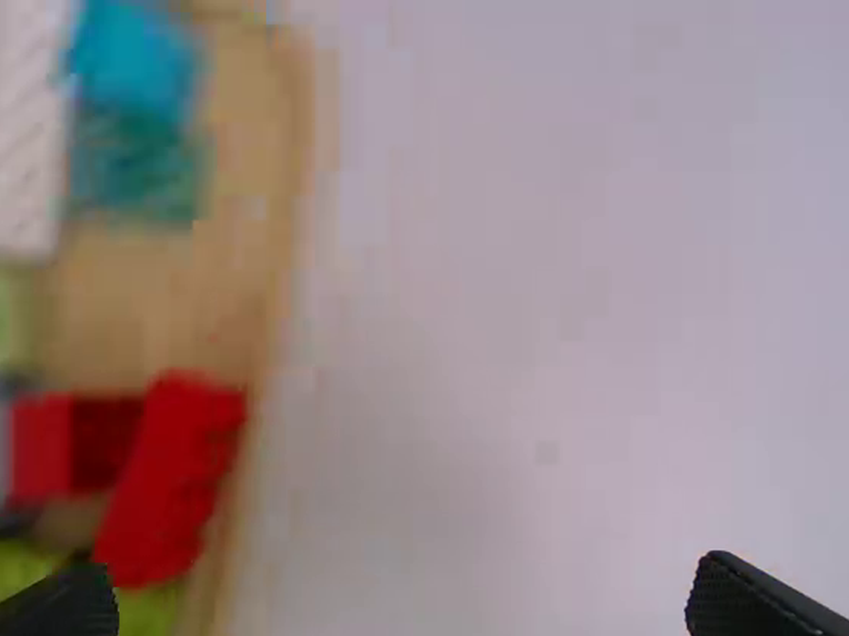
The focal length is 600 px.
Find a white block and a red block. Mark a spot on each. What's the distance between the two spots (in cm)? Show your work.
White block: pixel (14, 129), depth ≈ 20.0 cm
Red block: pixel (170, 482), depth ≈ 17.9 cm
Gap across the image ≈ 13.1 cm
Depth gap = 20.0 - 17.9 = 2.1 cm
Straight-line distance = √(gap across the image² + depth gap²) = √(13.1² + 2.1²) = 13.3 cm
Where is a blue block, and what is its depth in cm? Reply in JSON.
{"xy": [133, 63], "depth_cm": 19.8}
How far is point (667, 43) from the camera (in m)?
0.226
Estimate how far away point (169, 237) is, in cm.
21.4
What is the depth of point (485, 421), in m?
0.216
